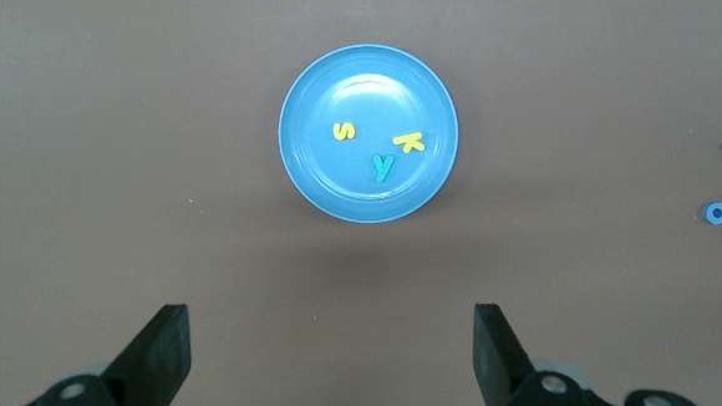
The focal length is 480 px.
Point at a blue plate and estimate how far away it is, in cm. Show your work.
Position in the image: (334, 177)
Edge pixels: (278, 133), (458, 133)
Apparent span = 458 − 278 = 180 px
Real span ≈ 19.8 cm
Depth = focal length × real span / apparent span = 480 × 19.8 / 180 = 52.8 cm
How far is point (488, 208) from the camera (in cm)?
55.7
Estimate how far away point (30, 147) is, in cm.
57.2
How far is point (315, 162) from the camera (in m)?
0.550
